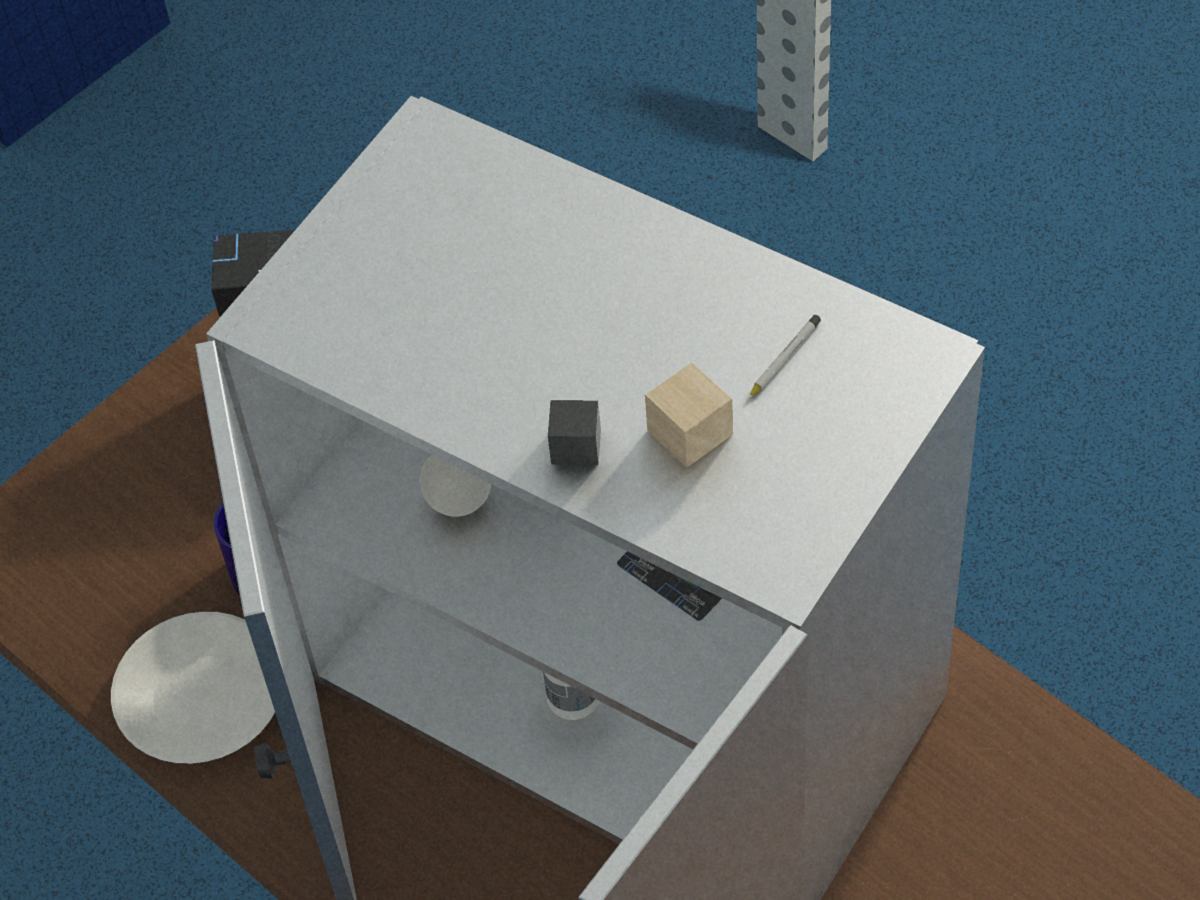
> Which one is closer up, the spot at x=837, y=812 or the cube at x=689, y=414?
the cube at x=689, y=414
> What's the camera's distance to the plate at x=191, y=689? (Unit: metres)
approx. 2.30 metres
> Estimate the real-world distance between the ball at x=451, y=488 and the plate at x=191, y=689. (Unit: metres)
approx. 0.40 metres
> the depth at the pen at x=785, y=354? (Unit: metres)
approx. 1.84 metres
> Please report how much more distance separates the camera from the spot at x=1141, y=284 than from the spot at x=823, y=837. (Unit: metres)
approx. 1.60 metres
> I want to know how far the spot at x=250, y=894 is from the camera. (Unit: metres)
approx. 3.20 metres
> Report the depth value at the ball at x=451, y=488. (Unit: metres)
approx. 2.04 metres
